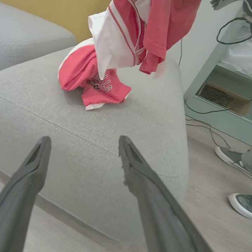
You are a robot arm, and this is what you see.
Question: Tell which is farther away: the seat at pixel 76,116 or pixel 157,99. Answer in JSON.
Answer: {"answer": "pixel 157,99"}

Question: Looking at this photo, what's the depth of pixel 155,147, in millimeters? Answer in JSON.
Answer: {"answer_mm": 367}

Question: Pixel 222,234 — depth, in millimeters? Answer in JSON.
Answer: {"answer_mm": 727}

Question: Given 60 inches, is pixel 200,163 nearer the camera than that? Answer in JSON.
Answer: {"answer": true}

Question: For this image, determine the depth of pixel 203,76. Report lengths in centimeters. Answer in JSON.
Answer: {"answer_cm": 136.6}

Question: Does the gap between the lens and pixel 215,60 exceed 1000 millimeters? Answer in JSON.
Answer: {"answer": true}

